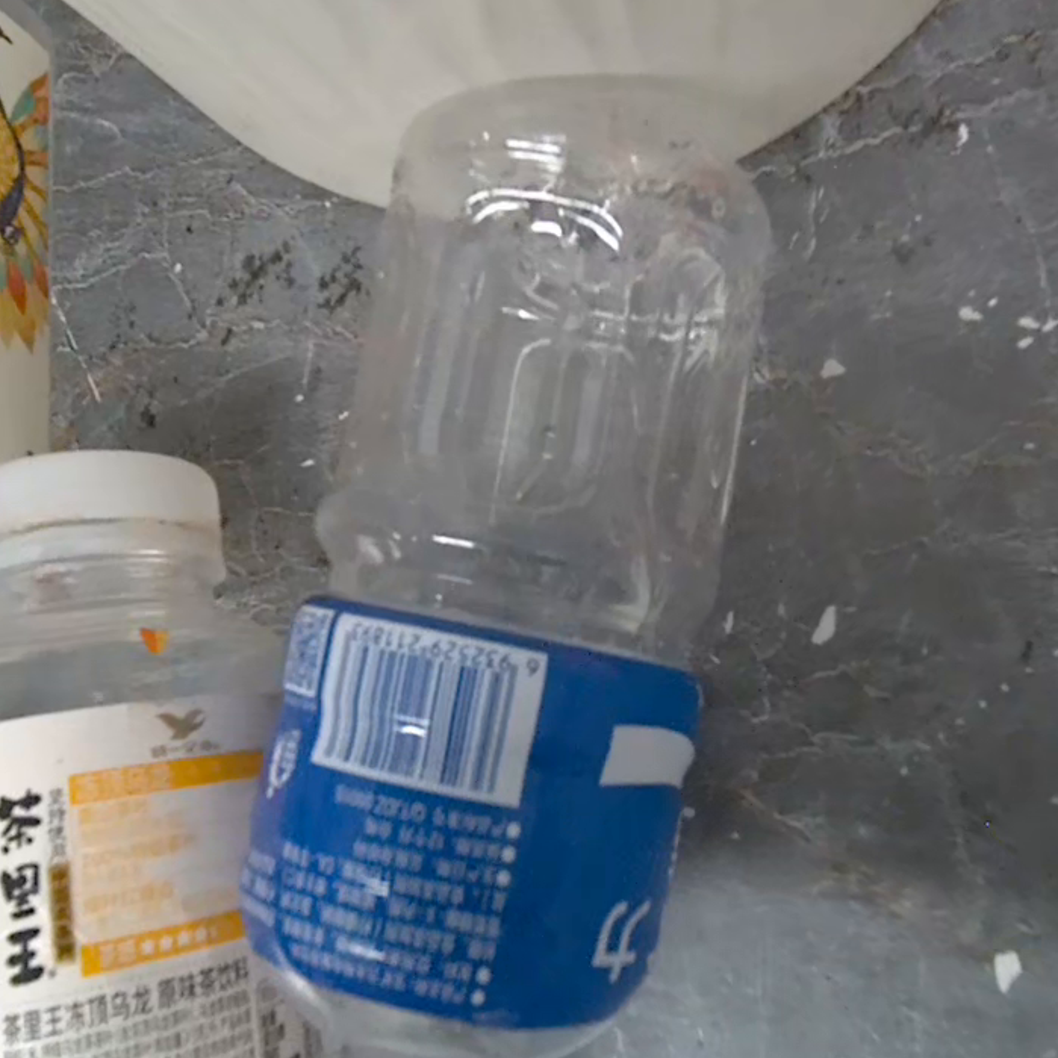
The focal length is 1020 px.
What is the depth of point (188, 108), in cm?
22.8
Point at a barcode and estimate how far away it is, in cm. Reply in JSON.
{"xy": [424, 698], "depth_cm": 13.1}
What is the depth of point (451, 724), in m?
0.130
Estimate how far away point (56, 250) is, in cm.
23.0
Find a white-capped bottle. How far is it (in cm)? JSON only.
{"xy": [102, 716], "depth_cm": 15.2}
